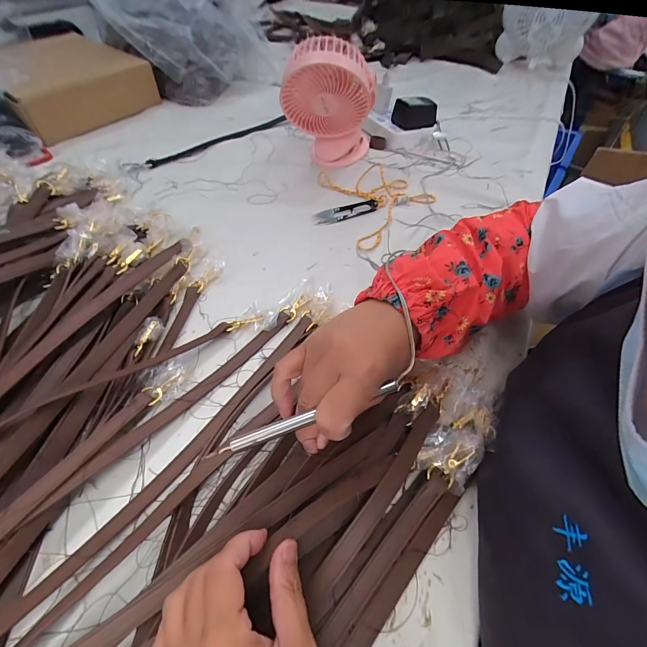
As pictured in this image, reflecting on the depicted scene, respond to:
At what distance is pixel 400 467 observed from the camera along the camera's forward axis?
0.907 feet

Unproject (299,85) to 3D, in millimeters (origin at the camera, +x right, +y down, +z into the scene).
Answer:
(-35, -340, 485)

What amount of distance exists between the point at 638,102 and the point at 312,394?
2288mm

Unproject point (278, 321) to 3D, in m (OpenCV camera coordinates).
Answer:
(-0.053, -0.002, 0.394)

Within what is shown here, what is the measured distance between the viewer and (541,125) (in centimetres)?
71.4

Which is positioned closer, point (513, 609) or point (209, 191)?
point (513, 609)

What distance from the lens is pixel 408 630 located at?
0.237 metres

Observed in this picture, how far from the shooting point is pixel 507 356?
0.374 meters

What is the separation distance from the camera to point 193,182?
22.76 inches

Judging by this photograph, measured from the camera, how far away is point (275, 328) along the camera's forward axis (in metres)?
0.388

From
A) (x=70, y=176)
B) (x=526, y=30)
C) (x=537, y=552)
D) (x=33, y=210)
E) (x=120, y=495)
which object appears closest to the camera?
(x=537, y=552)

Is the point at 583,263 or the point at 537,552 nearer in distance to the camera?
the point at 537,552

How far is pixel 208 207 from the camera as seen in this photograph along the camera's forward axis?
537 mm

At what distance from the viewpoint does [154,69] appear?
2.116 ft

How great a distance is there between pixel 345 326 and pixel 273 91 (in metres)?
0.813

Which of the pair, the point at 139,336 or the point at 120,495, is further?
the point at 139,336

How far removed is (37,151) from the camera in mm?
586

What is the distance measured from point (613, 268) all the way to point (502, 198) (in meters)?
0.347

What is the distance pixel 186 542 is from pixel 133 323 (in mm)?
232

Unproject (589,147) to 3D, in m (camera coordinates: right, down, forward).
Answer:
(1.227, -0.813, 1.567)

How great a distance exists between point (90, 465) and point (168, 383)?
92 millimetres

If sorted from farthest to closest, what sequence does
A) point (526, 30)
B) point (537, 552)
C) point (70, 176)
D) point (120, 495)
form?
point (526, 30)
point (70, 176)
point (120, 495)
point (537, 552)

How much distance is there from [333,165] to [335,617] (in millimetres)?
620
